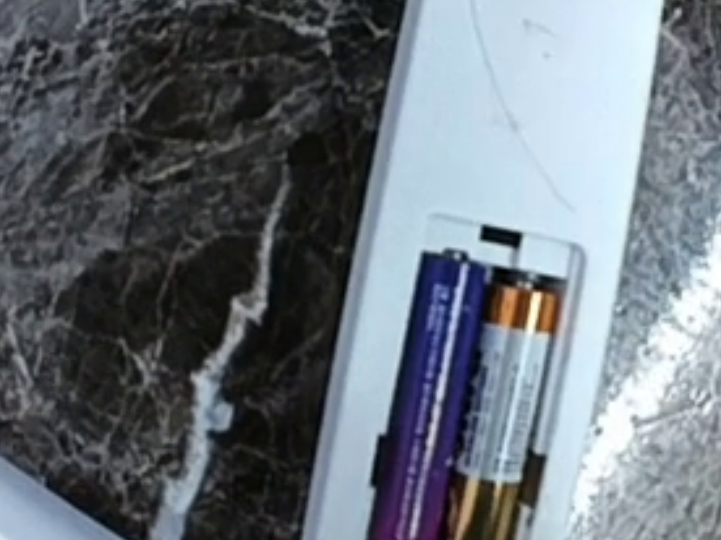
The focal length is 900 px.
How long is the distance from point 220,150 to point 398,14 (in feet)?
0.12

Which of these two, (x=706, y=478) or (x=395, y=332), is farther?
(x=706, y=478)

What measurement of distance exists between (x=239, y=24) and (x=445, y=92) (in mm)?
38

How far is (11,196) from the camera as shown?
13.1 cm

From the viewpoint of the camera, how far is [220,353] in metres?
0.14

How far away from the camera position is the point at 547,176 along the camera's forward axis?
0.12 meters

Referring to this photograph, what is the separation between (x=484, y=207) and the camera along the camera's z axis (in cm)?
11.8

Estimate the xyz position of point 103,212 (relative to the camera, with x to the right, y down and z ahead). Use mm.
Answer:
(-39, -8, 133)

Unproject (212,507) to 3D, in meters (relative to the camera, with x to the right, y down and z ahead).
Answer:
(-0.023, 0.037, 0.136)

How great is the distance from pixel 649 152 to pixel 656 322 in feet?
0.09

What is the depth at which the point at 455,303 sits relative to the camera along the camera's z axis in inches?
4.67

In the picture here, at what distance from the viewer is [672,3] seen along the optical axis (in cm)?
14.3

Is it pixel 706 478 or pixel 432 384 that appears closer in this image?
pixel 432 384

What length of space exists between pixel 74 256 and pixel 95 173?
1.3 centimetres

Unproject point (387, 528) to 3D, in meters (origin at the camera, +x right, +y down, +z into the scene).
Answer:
(0.003, 0.035, 0.119)

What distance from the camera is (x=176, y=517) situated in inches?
5.31

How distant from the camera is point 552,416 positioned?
12.1 cm

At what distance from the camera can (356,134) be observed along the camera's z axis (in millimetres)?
137

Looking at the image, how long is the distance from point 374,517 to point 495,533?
0.02 meters

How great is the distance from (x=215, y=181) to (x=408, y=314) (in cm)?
3.7
